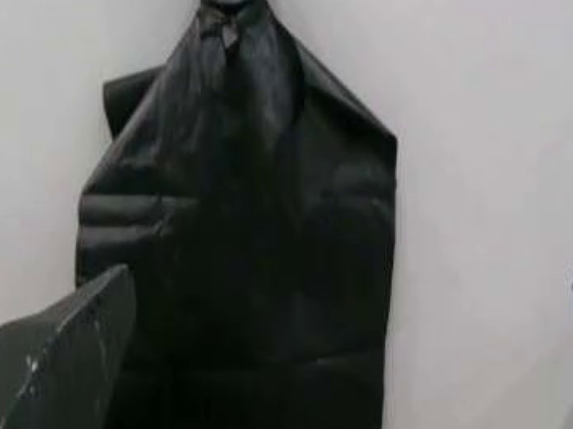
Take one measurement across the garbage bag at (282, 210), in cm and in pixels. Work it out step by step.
Real size: about 29.4 cm
Endpoints: (81, 196), (393, 218)
Apparent size = sqrt((393 - 81)^2 + (218 - 196)^2) = 313 px
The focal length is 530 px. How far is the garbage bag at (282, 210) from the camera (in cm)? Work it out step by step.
Distance = focal length * real size / apparent size = 530 * 29.4 / 313 = 49.8 cm
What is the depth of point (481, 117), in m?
0.484
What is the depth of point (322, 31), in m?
0.477
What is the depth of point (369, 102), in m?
0.490
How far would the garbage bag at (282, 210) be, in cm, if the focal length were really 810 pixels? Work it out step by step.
Distance = focal length * real size / apparent size = 810 * 29.4 / 313 = 76.1 cm
